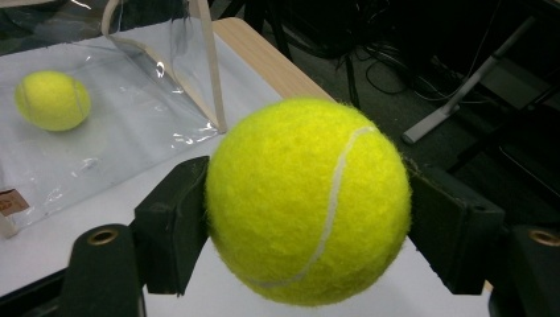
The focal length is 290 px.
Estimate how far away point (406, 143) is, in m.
1.366
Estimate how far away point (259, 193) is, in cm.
7.1
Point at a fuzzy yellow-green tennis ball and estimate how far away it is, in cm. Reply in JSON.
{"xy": [53, 102], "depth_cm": 30.4}
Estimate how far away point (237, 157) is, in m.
0.077
